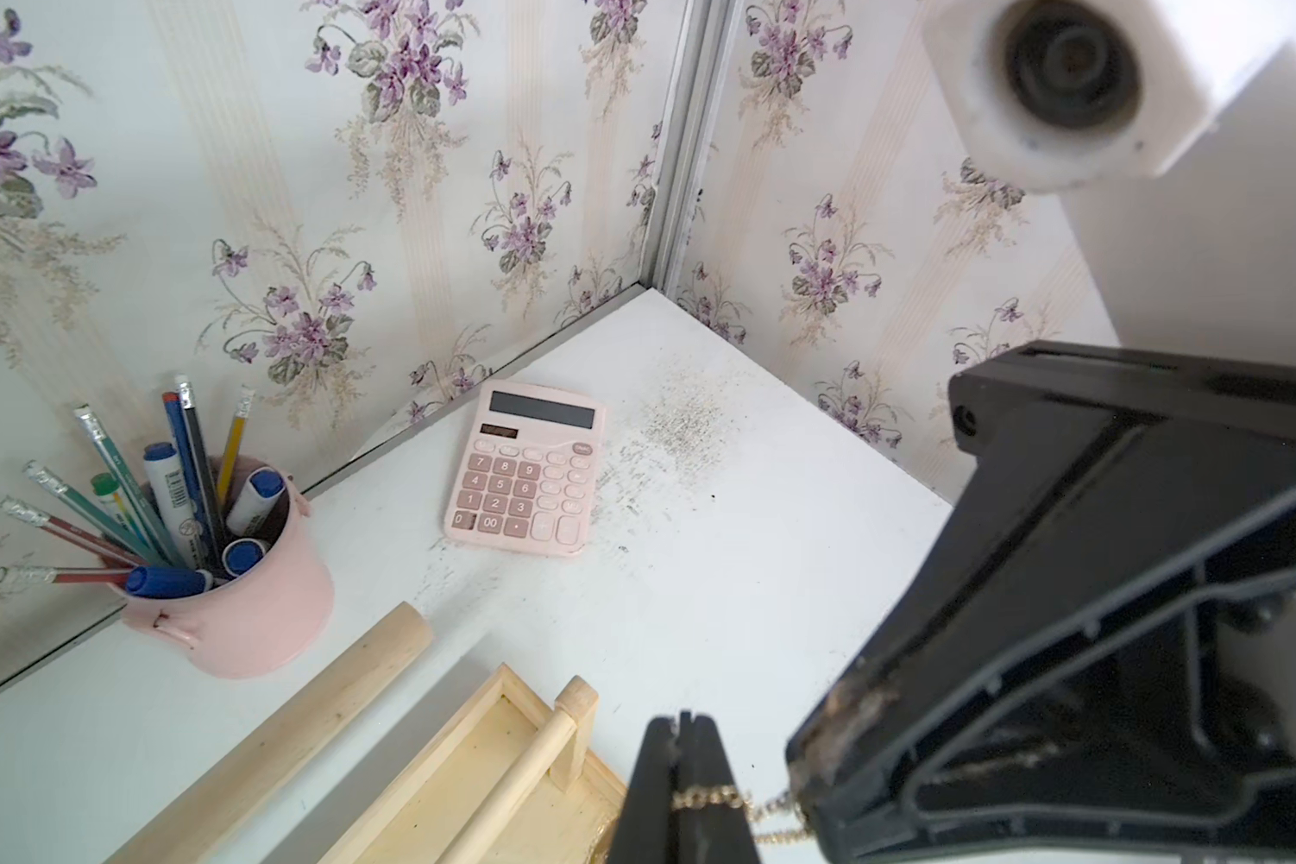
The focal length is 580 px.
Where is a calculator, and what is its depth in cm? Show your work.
Location: (525, 488)
Endpoints: (512, 550), (541, 387)
Size in the image = √((541 − 512)² + (550 − 387)²) = 166 px
Real size ≈ 14.8 cm
Distance from the camera = focal length × real size / size in the image = 580 × 14.8 / 166 = 51.7 cm
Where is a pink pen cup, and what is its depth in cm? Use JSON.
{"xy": [254, 621], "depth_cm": 35.5}
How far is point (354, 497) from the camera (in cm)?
49.1
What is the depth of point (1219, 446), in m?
0.084
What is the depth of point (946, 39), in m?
0.088
